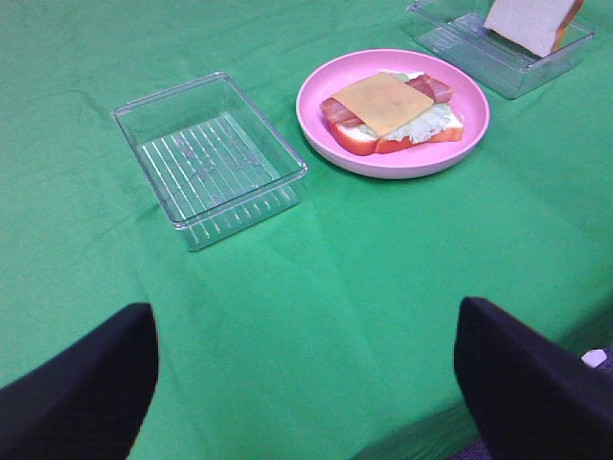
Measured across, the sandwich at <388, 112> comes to 140 mm.
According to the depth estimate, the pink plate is 504 mm from the camera.
